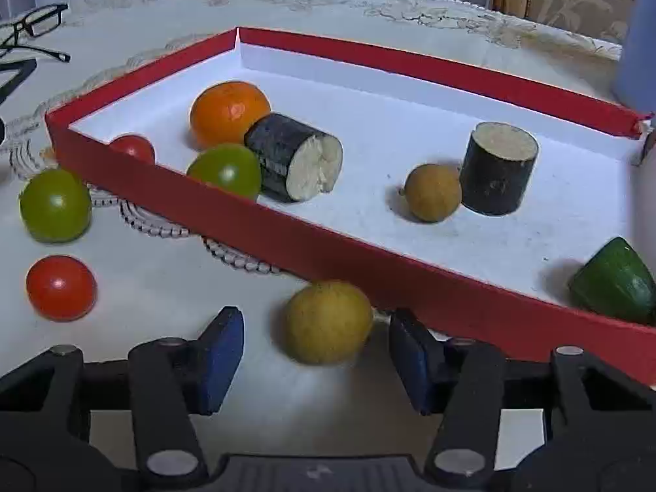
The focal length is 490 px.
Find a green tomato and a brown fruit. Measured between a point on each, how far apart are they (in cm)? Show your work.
Green tomato: at (55, 201), depth ≈ 19.6 cm
Brown fruit: at (433, 186), depth ≈ 21.1 cm
Gap in the image plane ≈ 16.7 cm
Depth gap = 21.1 − 19.6 = 1.5 cm
Distance = √(gap in the image plane² + depth gap²) = √(16.7² + 1.5²) = 16.8 cm
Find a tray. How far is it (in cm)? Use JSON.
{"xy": [386, 130], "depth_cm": 29.4}
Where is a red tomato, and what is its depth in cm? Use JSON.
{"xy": [59, 284], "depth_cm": 16.1}
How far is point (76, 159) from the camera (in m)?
0.241
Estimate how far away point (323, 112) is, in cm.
31.3
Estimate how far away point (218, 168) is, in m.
0.204
